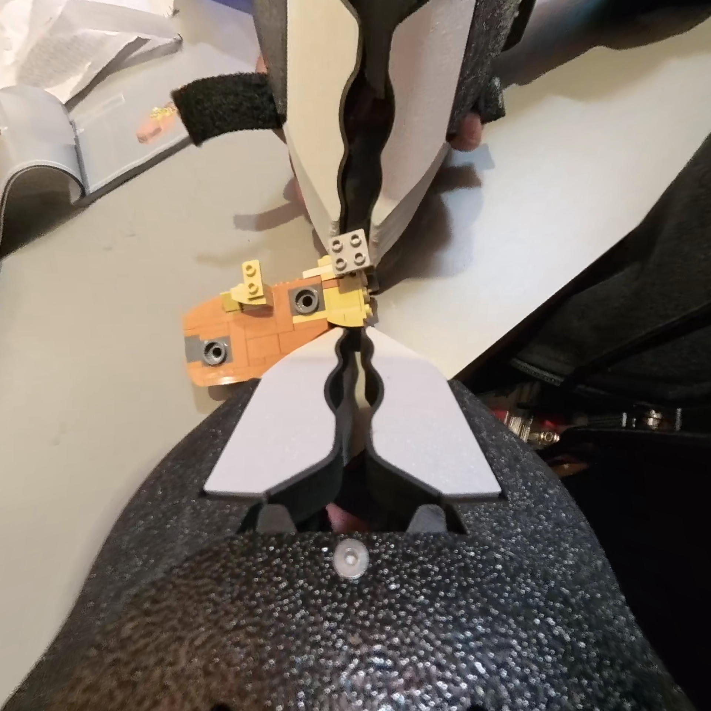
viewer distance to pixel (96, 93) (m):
0.308
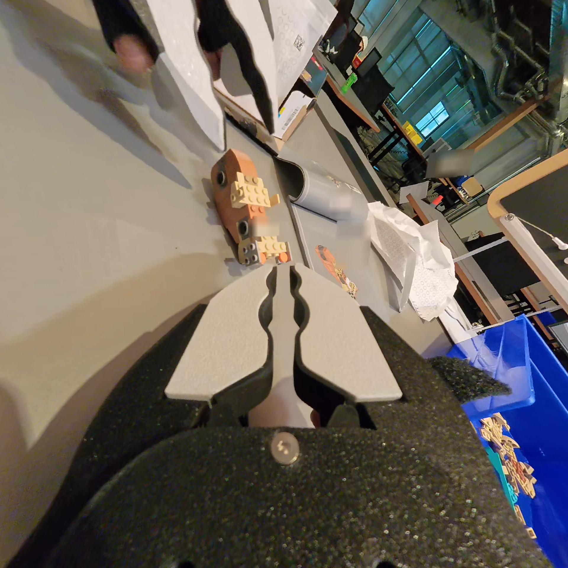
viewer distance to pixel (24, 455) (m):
0.087
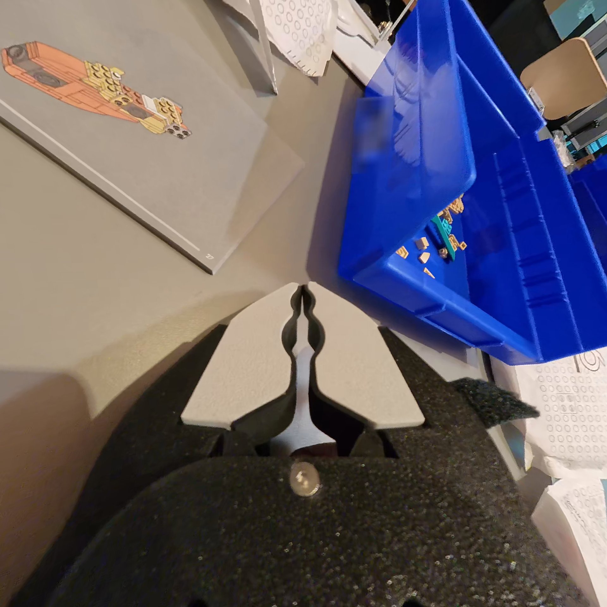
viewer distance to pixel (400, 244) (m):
0.132
